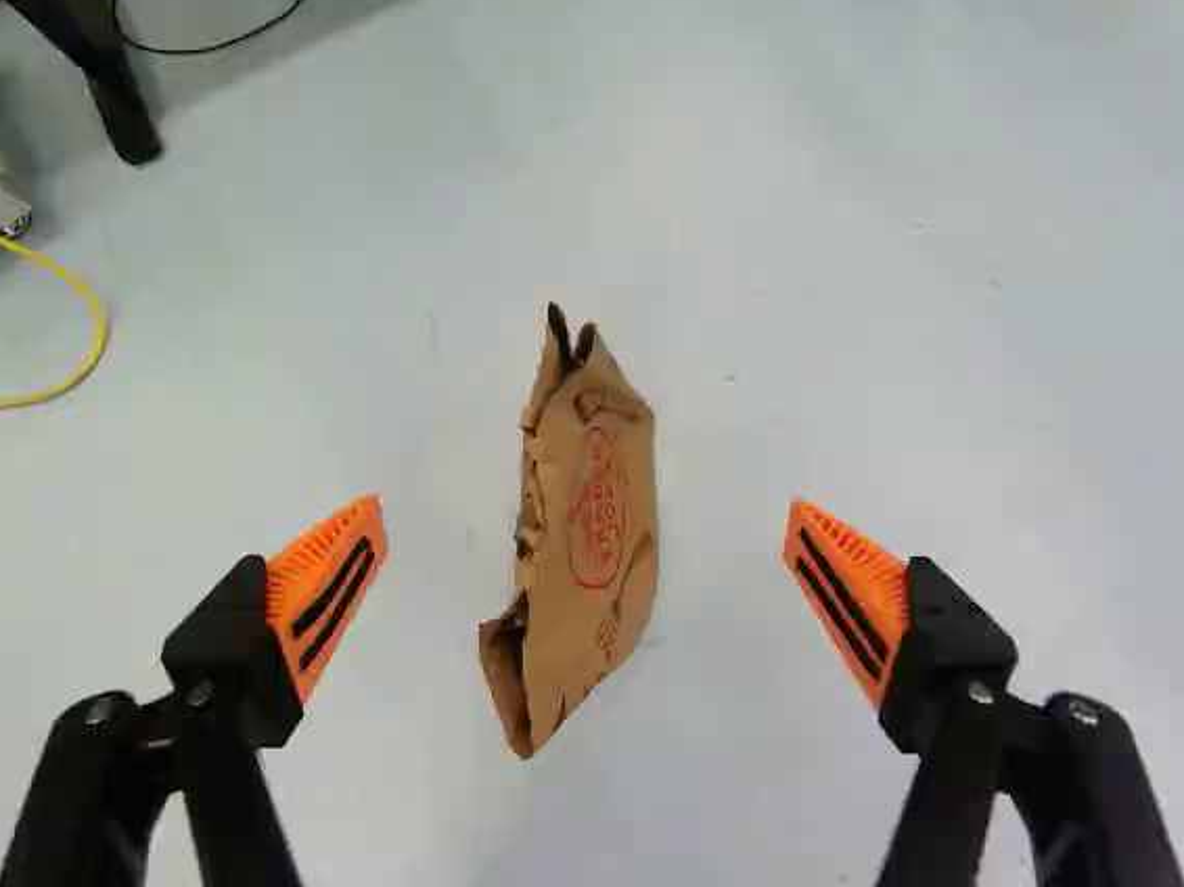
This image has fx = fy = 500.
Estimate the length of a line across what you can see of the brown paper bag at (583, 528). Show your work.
True span ≈ 34.5 cm
Edge pixels: (540, 745), (616, 363)
Span in pixels = √((616 − 540)² + (745 − 363)²) = 389 px
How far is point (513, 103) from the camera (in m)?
0.908
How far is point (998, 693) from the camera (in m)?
0.108
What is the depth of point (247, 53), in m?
0.942
